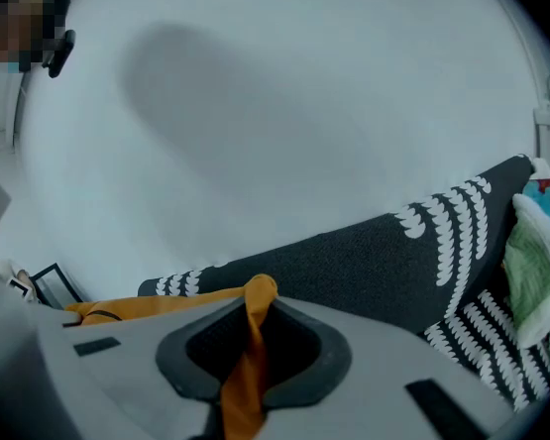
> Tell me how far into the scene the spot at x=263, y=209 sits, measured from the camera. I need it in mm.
Looks like 270 mm.
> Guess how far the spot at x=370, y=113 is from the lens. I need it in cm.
19 cm or so.
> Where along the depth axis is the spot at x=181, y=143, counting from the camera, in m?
The spot at x=181, y=143 sits about 0.23 m away.
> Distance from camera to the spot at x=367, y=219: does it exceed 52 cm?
No
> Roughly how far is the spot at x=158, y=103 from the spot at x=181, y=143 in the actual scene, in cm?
Around 11 cm, point to point.
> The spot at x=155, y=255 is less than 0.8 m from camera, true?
Yes
